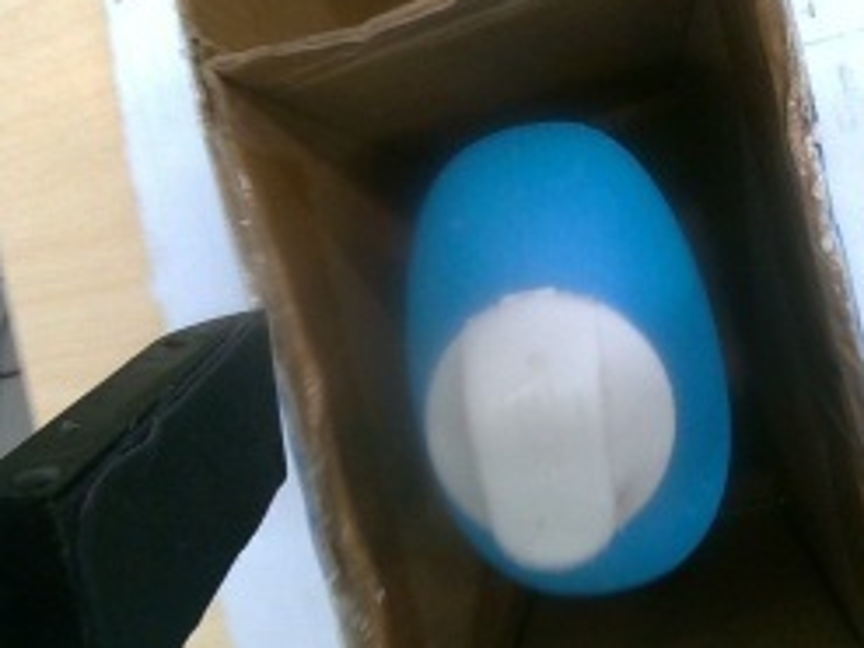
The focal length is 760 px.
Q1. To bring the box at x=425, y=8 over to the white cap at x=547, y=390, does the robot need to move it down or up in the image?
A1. down

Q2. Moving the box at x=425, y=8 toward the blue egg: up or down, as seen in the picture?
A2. down

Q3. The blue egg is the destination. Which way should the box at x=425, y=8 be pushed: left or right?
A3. right

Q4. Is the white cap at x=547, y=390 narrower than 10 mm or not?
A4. no

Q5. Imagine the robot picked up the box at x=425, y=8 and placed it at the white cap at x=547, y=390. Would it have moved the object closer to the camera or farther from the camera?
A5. closer

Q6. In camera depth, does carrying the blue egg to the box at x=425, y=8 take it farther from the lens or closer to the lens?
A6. farther

